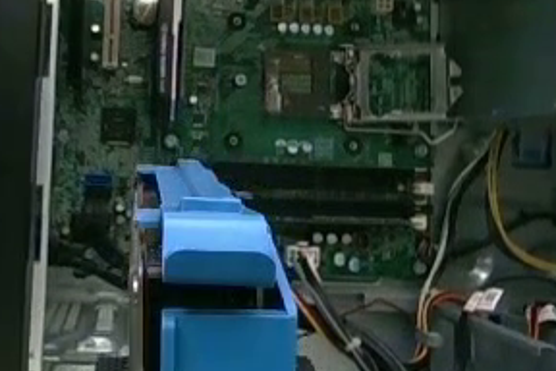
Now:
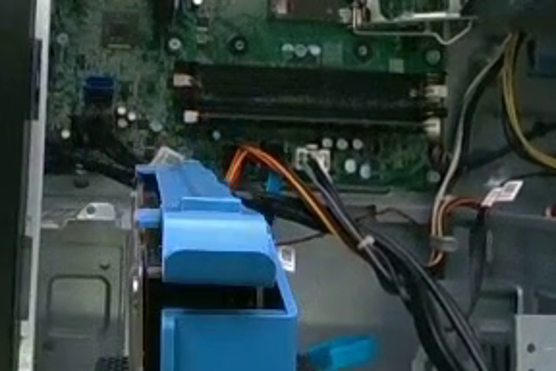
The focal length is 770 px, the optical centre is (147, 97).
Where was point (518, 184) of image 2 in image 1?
[499, 292]
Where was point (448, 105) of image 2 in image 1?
[435, 201]
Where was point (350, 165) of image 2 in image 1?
[339, 258]
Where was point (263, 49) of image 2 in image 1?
[257, 144]
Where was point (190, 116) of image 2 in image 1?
hidden
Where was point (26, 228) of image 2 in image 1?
[28, 365]
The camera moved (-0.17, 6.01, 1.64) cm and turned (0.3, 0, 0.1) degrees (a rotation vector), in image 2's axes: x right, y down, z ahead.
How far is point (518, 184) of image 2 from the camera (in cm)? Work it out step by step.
Same point in image 1: (499, 292)
Lens distortion: small
With the camera's turn undone = (499, 292) rotated by (-0.3, 0, -0.1) degrees = (500, 296)
Disparity in y = 296 - 184 = 112 px
Pixels from centre = 296 - 97 = 199 px
Depth = (focal length * move down - pixels from centre * move ahead) / disparity = (770 * 6.01 - 199 * 1.64) / 112 = (4627.7 - 326.36) / 112 = 4301.34 / 112 = 38.4 cm
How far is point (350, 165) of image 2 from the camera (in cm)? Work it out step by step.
Same point in image 1: (339, 258)
Lens distortion: small
With the camera's turn undone = (339, 258) rotated by (-0.3, 0, -0.1) degrees = (339, 262)
Disparity in y = 262 - 165 = 97 px
Pixels from centre = 262 - 97 = 165 px
Depth = (focal length * move down - pixels from centre * move ahead) / disparity = (770 * 6.01 - 165 * 1.64) / 97 = (4627.7 - 270.6) / 97 = 4357.1 / 97 = 44.9 cm
